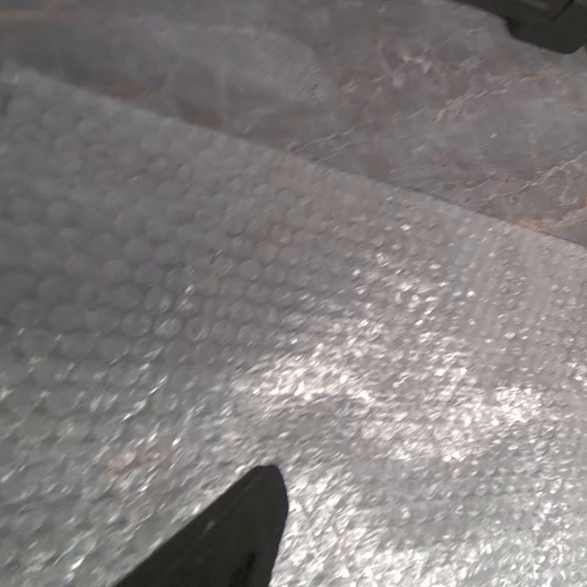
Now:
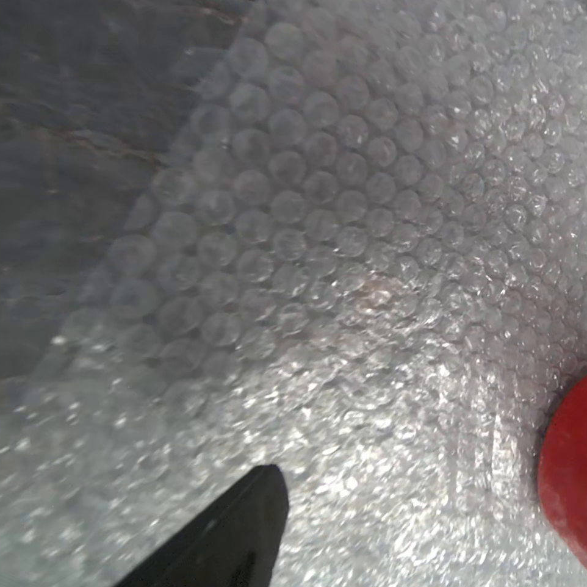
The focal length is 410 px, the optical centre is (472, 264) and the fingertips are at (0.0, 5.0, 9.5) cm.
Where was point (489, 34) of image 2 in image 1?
[166, 207]
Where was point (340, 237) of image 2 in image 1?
[59, 429]
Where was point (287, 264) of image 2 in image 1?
[8, 475]
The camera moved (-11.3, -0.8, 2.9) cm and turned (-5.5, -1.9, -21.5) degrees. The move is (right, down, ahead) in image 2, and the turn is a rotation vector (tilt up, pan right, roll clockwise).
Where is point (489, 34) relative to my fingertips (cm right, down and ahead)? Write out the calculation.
Match in image 1: (166, 207)
Lens distortion: small
Corrected for the turn = (166, 207) rotated by (5.5, 1.9, 21.5) degrees = (227, 61)
Disparity in x = 227 - 489 = -262 px
Pixels from centre = 227 - 472 = -245 px
Depth = (focal length × move right - pixels from centre × move ahead) / disparity = (410 × (-11.3) - (-245) × 2.9) / (-262) = (-4633 - (-710.5)) / (-262) = -3922.5 / (-262) = 15.0 cm
Right of the camera ≈ 0.6 cm
Down from the camera ≈ -7.9 cm
Offset = (right, down, depth) - fingertips = (0.6, -7.9, 15.0) - (0.0, 5.0, 9.5) = (0.6, -12.9, 5.5) cm
Between the fingers? no
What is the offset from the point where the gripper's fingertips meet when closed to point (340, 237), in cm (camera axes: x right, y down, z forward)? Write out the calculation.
Match in image 1: (59, 429)
Lens distortion: small
Corrected for the turn = (59, 429) rotated by (5.5, 1.9, 21.5) degrees = (68, 231)
Disparity in x = 68 - 340 = -272 px
Pixels from centre = 68 - 472 = -404 px
Depth = (focal length × move right - pixels from centre × move ahead) / disparity = (410 × (-11.3) - (-404) × 2.9) / (-272) = (-4633 - (-1171.6)) / (-272) = -3461.4 / (-272) = 12.7 cm
Right of the camera = (x - centre x) × depth / focal length = (340 - 472) × 12.7 / 410 = -4.1 cm
Down from the camera = (y - centre y) × depth / focal length = (237 - 264) × 12.7 / 410 = -0.8 cm
Offset = (right, down, depth) - fingertips = (-4.1, -0.8, 12.7) - (0.0, 5.0, 9.5) = (-4.1, -5.8, 3.2) cm
Between the fingers? no
